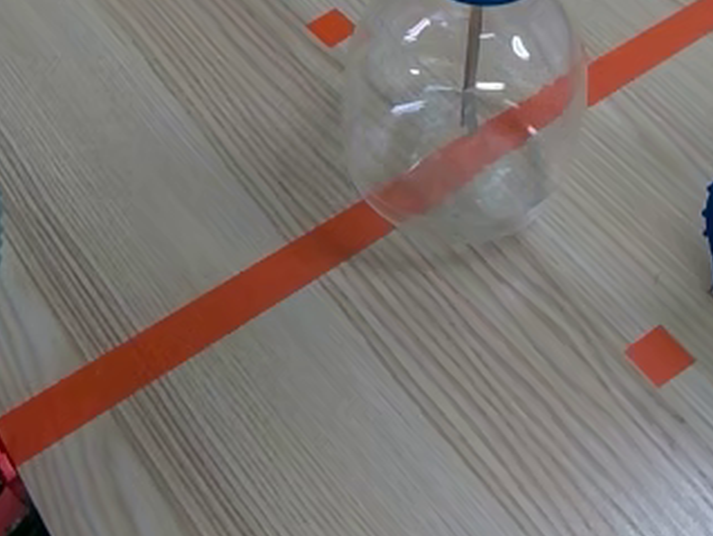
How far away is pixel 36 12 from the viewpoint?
0.432 m

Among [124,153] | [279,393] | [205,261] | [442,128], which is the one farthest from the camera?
[124,153]

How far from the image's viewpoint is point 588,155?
1.254 feet

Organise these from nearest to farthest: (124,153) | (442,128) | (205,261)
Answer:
(442,128), (205,261), (124,153)

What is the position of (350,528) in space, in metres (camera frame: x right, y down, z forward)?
(-0.001, 0.086, 0.306)

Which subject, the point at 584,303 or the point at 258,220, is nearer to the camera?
the point at 584,303

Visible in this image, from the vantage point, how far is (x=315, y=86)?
405 millimetres

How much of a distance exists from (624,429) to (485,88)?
5.26 inches

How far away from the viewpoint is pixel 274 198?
0.374 m

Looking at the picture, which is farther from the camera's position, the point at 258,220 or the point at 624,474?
the point at 258,220

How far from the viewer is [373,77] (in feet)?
1.008

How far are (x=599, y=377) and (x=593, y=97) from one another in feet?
0.463

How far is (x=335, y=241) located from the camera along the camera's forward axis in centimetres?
36.3

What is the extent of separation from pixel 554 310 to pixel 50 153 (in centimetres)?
22.5

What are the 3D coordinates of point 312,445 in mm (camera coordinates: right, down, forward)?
(-15, 61, 320)

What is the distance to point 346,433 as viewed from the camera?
12.67 inches

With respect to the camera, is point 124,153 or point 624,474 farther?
point 124,153

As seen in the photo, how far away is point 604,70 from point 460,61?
151 millimetres

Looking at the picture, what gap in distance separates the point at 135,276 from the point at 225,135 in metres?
0.076

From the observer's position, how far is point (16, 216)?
372 millimetres

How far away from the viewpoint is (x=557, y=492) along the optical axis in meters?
0.309

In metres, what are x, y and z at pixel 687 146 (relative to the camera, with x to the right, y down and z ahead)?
(0.150, -0.054, 0.383)

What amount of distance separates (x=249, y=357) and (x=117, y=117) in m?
0.135
